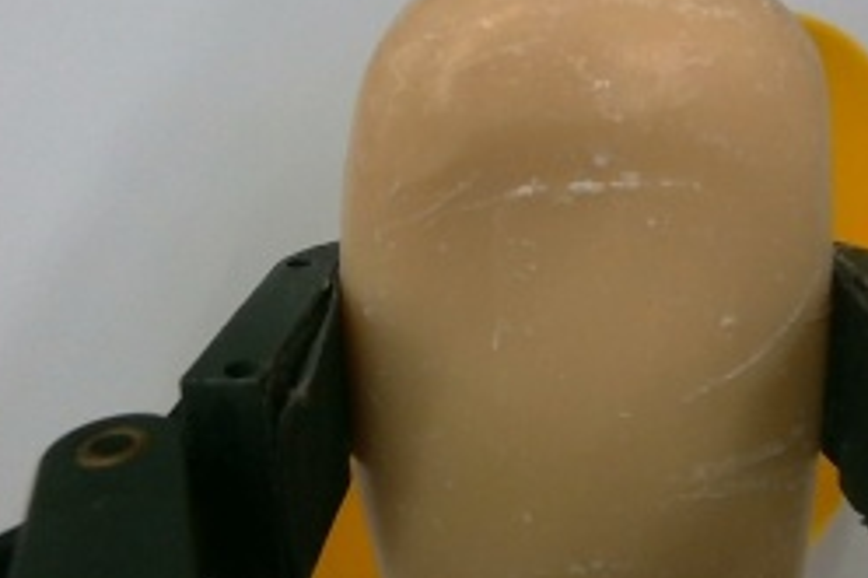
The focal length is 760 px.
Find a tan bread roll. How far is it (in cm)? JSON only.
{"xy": [586, 218], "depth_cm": 7.5}
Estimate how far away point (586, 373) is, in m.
0.08
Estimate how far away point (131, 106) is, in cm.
20.8
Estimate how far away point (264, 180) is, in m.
0.20
